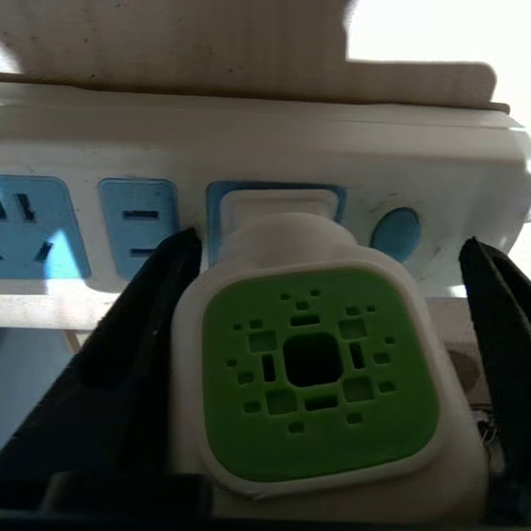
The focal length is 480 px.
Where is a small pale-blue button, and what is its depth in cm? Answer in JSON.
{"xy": [396, 234], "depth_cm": 12.9}
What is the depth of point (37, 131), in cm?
11.4
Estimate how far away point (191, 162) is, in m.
0.117
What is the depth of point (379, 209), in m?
0.126
